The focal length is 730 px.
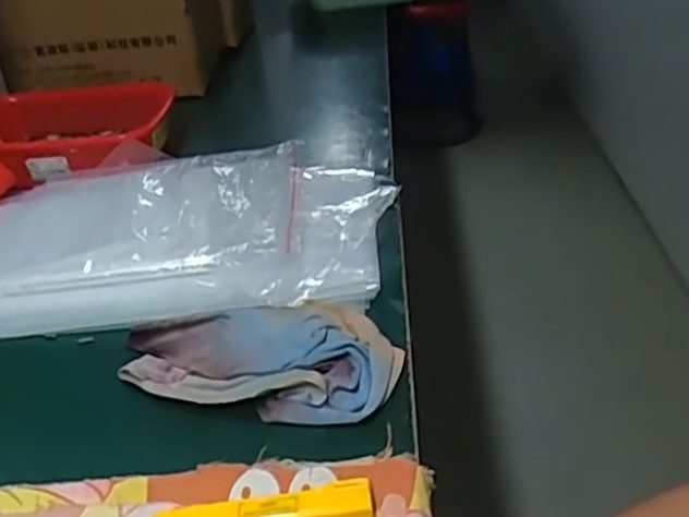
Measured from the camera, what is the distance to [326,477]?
40.1 centimetres

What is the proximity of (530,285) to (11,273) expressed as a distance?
1253 millimetres

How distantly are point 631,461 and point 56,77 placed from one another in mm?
1530

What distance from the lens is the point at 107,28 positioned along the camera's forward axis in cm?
88.6

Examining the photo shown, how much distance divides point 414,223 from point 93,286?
1.054 metres

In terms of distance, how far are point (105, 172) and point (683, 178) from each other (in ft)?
3.758

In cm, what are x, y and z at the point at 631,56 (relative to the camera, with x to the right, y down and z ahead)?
(44.8, -31.6, 114.4)

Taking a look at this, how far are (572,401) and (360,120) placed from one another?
3.839ft

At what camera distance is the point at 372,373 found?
460 mm

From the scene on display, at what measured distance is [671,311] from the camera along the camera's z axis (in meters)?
1.618

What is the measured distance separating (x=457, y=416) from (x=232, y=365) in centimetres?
136.2

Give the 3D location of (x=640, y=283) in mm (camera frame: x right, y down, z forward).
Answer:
(641, 53, 1587)

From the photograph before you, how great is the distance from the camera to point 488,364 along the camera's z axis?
1716 millimetres

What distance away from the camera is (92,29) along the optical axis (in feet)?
2.894

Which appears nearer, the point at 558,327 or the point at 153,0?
the point at 153,0

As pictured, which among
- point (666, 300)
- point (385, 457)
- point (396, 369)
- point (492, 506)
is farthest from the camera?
point (492, 506)

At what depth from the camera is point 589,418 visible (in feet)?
5.742

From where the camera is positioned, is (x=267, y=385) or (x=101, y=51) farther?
(x=101, y=51)

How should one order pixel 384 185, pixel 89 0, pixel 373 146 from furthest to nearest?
1. pixel 89 0
2. pixel 373 146
3. pixel 384 185

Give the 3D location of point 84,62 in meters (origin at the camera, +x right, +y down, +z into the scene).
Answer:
(-0.314, -0.237, 0.886)

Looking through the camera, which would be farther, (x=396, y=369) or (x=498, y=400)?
(x=498, y=400)

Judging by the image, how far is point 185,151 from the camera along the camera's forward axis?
0.872 metres

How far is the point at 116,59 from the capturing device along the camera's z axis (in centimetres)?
87.8
